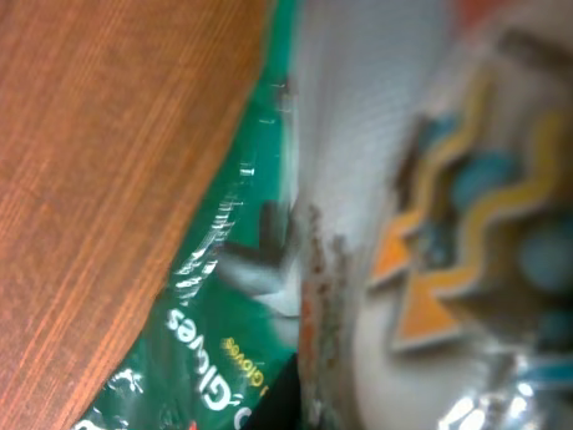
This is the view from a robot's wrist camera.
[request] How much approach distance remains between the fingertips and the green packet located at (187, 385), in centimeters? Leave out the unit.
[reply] 3.7
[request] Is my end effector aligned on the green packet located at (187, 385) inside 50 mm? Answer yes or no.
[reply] no
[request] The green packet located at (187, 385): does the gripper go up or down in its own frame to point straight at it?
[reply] down
